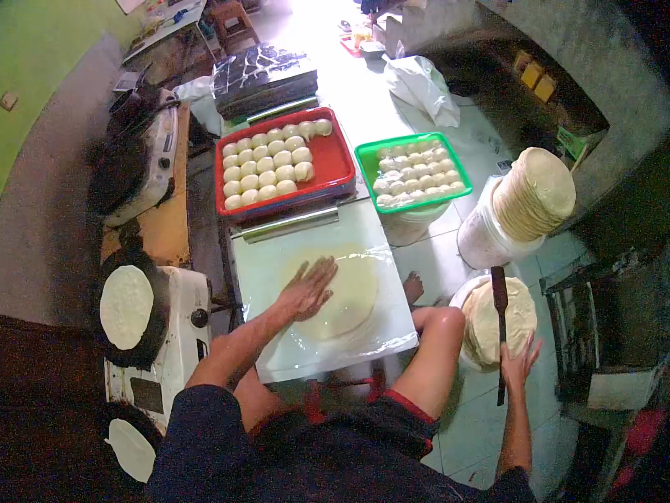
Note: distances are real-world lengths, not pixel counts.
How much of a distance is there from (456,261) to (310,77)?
962mm

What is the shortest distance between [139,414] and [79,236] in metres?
0.58

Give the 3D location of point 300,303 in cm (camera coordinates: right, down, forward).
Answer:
(-7.6, 11.8, 57.1)

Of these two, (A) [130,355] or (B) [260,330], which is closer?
(B) [260,330]

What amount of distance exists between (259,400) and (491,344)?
0.60 metres

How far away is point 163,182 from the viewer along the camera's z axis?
28.83 inches

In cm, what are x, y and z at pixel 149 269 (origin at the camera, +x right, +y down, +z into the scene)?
(-50.1, 5.0, 56.9)

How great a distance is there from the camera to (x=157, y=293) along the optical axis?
530 mm

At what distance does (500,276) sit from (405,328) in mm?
326

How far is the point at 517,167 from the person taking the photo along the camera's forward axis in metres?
0.60

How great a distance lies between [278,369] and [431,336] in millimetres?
372

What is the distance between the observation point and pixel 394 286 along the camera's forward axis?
60.2 cm

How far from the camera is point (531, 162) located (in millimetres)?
557

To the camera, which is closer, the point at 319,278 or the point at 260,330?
the point at 260,330

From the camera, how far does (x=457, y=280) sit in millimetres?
1077

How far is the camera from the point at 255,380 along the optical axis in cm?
53.9

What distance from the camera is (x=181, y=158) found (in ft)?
2.68

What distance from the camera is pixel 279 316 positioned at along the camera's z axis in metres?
0.51

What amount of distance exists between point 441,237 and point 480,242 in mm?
251

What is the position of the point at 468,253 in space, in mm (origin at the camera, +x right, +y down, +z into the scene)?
(600, 10, 1042)
